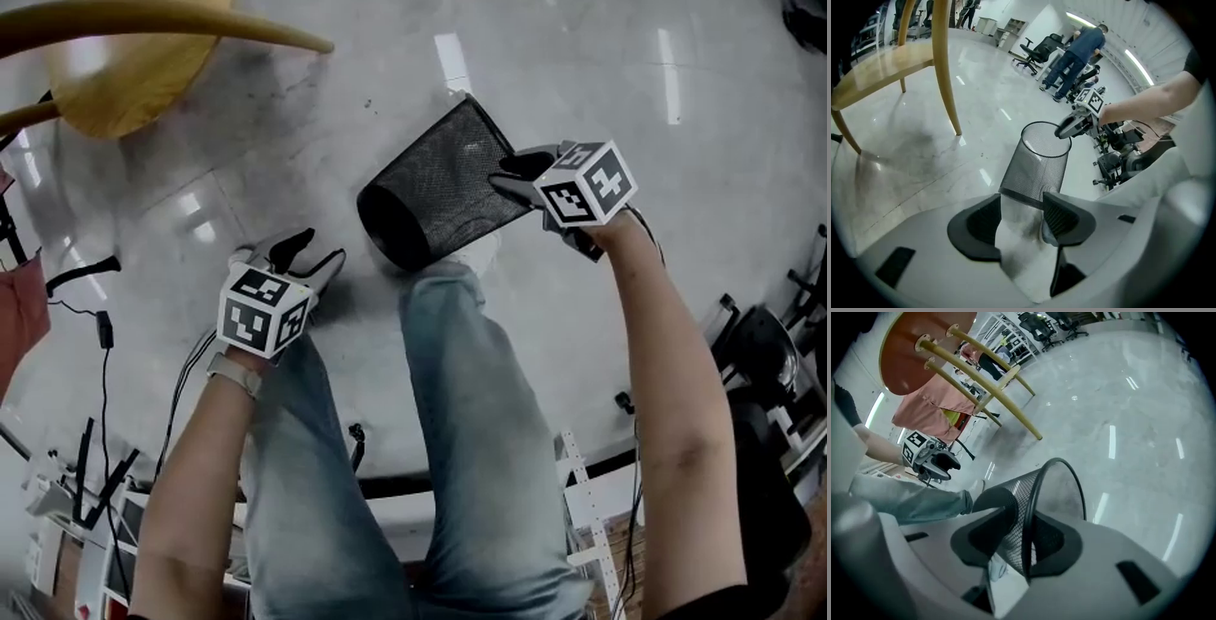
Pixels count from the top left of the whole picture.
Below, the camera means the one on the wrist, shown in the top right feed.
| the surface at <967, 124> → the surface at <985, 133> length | 9.7 cm |
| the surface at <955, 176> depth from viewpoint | 27.6 cm |
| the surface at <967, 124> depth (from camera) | 39.0 cm |
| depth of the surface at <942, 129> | 31.4 cm |
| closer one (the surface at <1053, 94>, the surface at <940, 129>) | the surface at <940, 129> |
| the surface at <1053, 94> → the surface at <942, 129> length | 183.7 cm |
